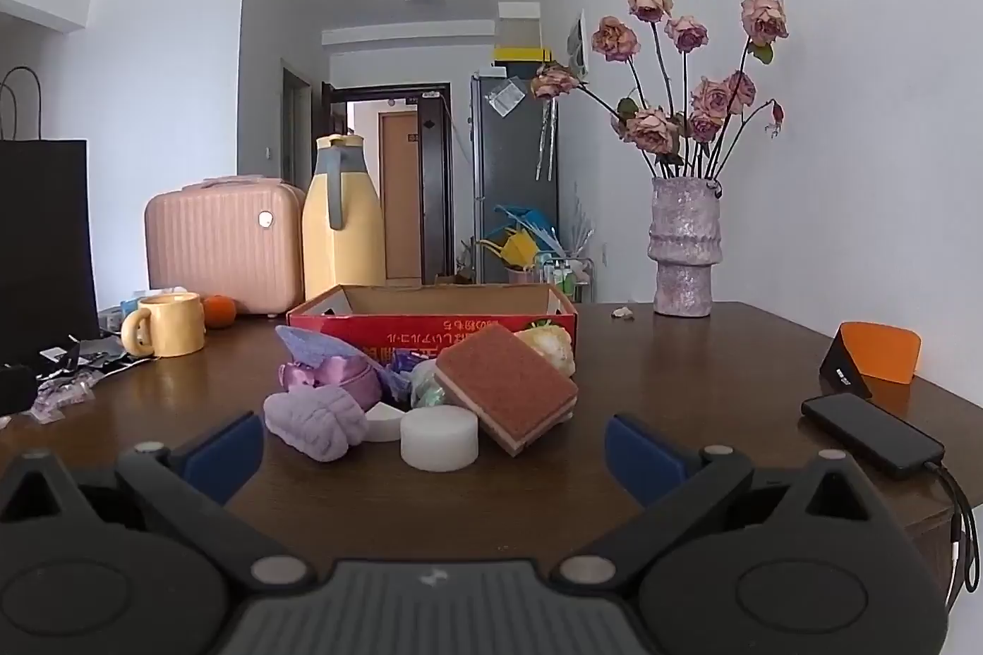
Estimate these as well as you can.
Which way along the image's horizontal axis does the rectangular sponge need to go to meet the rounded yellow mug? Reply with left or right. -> left
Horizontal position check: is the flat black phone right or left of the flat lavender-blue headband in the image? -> right
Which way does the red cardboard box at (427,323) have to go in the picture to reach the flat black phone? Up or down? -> down
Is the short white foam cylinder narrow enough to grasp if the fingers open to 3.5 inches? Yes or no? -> Yes
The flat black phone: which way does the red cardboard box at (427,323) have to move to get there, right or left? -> right
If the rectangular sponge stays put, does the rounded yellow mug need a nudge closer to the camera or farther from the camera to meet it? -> closer
